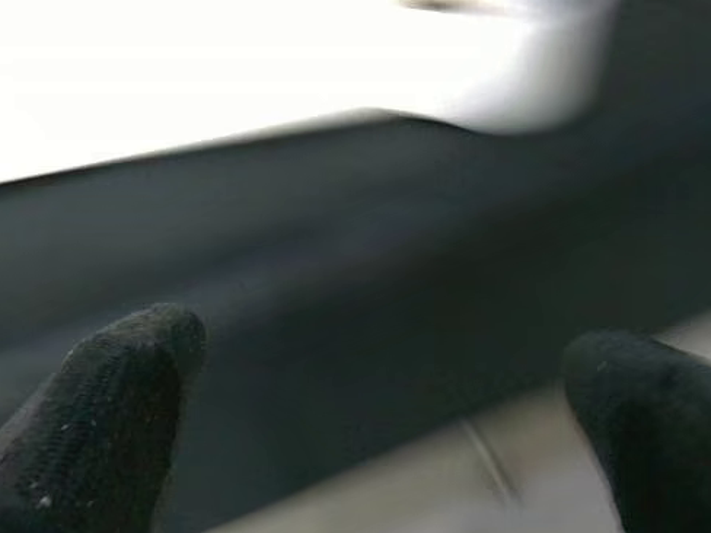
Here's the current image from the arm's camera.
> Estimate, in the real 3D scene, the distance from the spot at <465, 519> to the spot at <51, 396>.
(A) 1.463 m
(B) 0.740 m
(B)
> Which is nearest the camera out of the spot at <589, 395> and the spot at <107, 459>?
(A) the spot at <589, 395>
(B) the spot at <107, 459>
(B)
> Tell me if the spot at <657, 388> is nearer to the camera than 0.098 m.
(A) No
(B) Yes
(B)
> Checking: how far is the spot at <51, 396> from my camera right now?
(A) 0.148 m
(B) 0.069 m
(B)
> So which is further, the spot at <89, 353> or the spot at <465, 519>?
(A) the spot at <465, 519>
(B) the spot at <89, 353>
(A)
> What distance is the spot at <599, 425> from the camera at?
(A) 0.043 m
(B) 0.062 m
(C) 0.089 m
(C)
